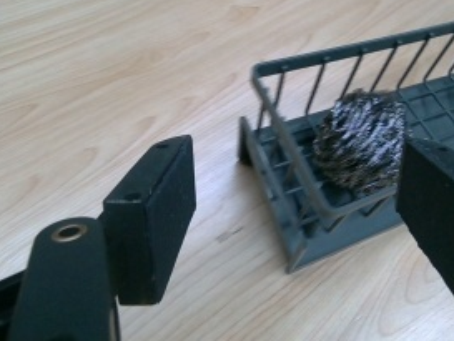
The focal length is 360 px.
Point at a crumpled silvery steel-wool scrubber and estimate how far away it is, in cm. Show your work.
Position in the image: (360, 143)
Edge pixels: (349, 190), (367, 93)
Size in pixels = √((367 − 349)² + (190 − 93)²) = 99 px
Real size ≈ 5.7 cm
Distance from the camera = focal length × real size / size in pixels = 360 × 5.7 / 99 = 20.7 cm
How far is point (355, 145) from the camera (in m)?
0.201
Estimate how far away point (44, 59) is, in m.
0.309
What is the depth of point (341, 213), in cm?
15.7
